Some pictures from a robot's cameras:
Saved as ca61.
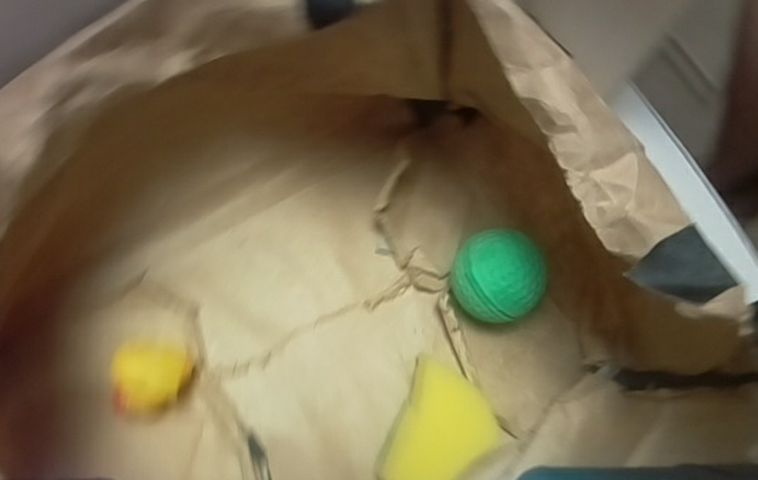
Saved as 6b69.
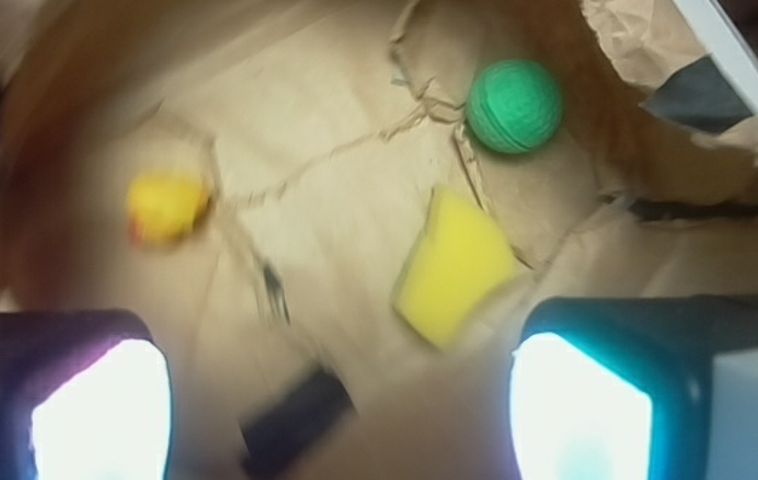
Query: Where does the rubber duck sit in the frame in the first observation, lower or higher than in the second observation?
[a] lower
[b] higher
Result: a
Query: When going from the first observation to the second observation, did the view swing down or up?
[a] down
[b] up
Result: a
